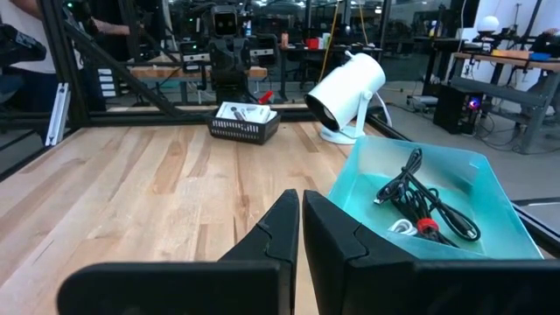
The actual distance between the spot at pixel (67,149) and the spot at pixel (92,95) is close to 21.9 centimeters.
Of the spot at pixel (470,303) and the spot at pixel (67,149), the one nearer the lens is the spot at pixel (470,303).
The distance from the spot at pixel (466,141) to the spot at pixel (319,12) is 234.1 centimeters.
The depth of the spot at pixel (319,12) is 367.5 centimeters.
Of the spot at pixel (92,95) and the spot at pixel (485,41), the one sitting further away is the spot at pixel (485,41).
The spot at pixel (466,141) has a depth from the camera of 289.3 centimeters.
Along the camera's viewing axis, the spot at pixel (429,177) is 46.0 centimeters out.
